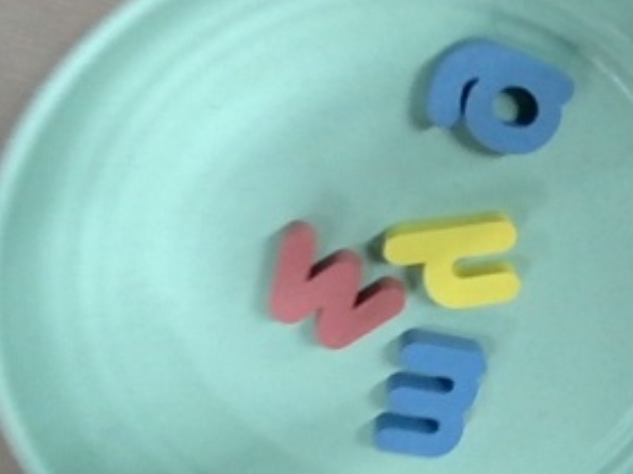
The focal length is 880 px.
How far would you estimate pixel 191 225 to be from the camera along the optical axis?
0.745 ft

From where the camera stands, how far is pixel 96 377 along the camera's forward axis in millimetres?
235

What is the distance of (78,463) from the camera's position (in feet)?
0.775

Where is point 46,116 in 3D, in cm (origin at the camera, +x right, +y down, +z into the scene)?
(-5.5, -2.5, 19.7)

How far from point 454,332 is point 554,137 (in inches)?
2.36

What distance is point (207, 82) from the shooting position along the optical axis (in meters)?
0.210

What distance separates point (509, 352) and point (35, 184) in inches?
4.97

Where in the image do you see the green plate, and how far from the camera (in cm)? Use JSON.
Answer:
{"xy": [134, 268], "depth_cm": 23.0}

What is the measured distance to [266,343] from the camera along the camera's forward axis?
0.240 meters

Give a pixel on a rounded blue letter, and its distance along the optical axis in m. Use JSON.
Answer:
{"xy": [498, 94], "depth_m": 0.210}

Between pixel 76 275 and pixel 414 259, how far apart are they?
8.2cm

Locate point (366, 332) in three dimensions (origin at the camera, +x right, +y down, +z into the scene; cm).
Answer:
(1.3, 2.5, 23.0)

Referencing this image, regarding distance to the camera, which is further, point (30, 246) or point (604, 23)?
point (30, 246)

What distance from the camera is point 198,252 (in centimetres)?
23.1

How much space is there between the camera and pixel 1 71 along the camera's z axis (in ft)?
0.716

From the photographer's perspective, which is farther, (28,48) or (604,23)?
(28,48)

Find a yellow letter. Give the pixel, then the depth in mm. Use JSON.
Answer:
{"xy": [454, 264], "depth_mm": 227}

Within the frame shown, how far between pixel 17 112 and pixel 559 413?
162mm

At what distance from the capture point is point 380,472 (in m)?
0.255

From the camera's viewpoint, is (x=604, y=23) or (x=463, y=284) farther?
(x=463, y=284)
